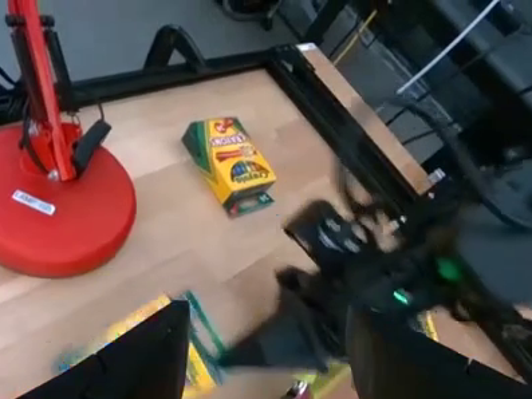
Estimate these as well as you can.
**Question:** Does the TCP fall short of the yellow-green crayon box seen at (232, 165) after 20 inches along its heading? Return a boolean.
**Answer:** false

